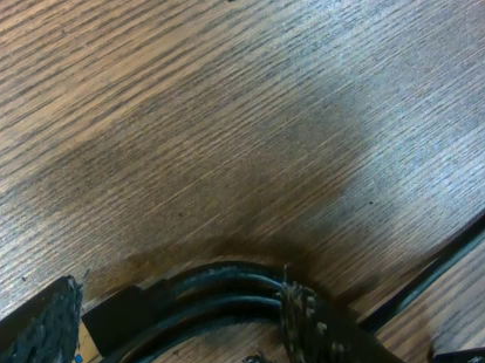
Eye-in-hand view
What distance is the black connector at column 118, row 316 from the robot's fingertips? Roughly is fine.
roughly 0.04 metres
